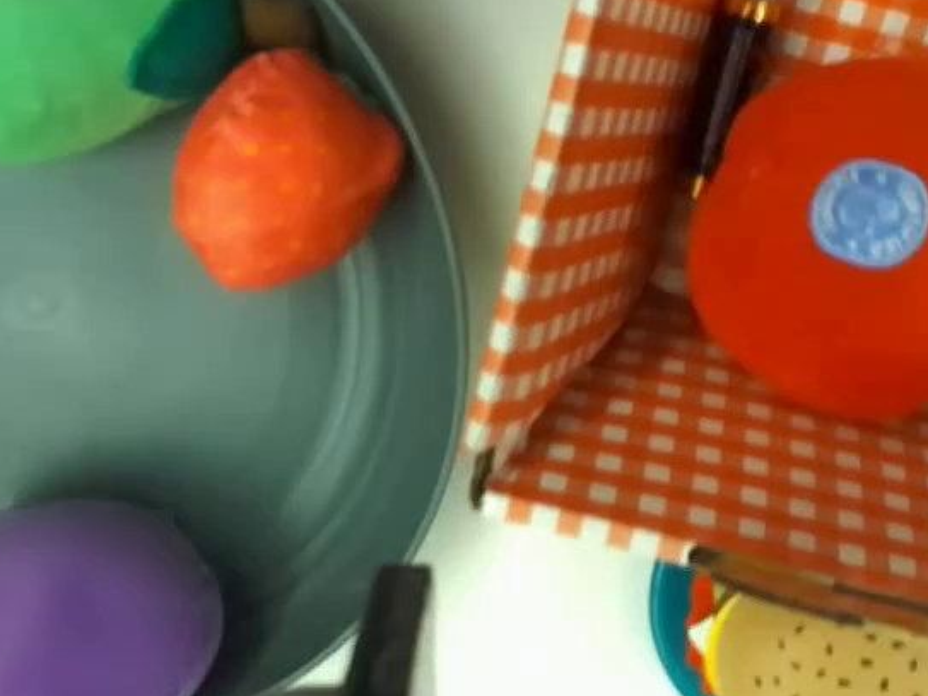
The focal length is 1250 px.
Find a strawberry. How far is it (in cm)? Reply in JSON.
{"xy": [284, 171], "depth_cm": 28.1}
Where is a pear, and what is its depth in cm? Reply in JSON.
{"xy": [23, 23], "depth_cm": 27.0}
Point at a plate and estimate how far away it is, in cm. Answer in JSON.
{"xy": [23, 325], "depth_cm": 35.5}
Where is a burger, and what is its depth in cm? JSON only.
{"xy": [845, 695], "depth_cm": 29.6}
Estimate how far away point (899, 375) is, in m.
0.271
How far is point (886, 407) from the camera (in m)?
0.278
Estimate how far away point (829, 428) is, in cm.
28.7
